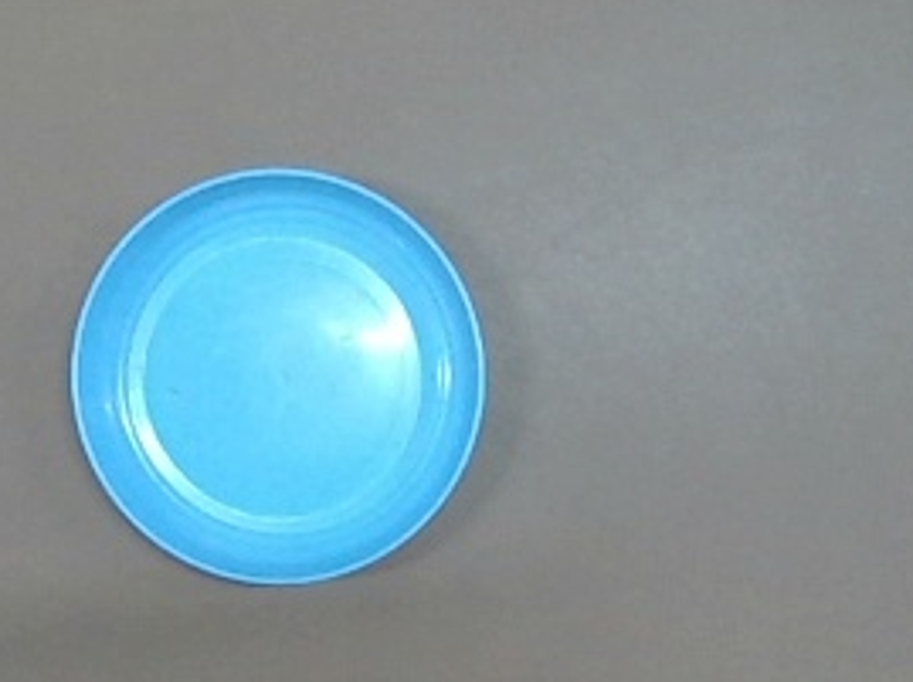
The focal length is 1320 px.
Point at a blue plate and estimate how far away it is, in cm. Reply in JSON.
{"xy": [276, 361], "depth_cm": 64.0}
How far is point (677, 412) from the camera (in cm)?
64.6
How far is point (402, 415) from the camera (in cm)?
64.0
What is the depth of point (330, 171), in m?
0.64
